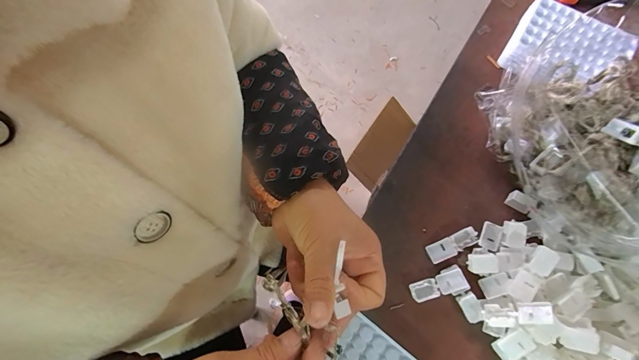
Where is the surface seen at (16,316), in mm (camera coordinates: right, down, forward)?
(-155, 70, 159)

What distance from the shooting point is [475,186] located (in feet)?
1.188

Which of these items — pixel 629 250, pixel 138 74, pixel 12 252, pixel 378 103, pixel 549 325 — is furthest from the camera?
pixel 378 103

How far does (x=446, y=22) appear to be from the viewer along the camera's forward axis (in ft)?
4.313

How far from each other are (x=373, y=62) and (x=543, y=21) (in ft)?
3.028

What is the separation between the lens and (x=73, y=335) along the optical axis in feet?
0.611

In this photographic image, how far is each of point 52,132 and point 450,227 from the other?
1.121 feet

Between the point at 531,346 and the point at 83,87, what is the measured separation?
0.393 meters

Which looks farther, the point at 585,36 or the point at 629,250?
the point at 585,36

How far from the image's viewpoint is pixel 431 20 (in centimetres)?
132.1

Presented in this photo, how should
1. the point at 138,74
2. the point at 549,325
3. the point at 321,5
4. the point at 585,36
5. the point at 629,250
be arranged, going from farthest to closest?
the point at 321,5 > the point at 585,36 > the point at 629,250 > the point at 549,325 > the point at 138,74

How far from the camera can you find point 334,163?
0.259 m

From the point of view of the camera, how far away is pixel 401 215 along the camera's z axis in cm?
35.0

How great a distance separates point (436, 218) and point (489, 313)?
0.341 feet

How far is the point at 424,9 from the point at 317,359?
1.493 m

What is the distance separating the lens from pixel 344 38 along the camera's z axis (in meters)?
1.299

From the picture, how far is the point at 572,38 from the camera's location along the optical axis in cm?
37.9

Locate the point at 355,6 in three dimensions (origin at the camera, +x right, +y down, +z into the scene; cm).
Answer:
(15.7, -74.9, 134.3)

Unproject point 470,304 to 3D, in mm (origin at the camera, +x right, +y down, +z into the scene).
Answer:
(150, 124, 311)

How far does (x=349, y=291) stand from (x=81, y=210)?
0.573 ft

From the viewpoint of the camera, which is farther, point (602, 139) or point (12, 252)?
point (602, 139)

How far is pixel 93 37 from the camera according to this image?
165mm
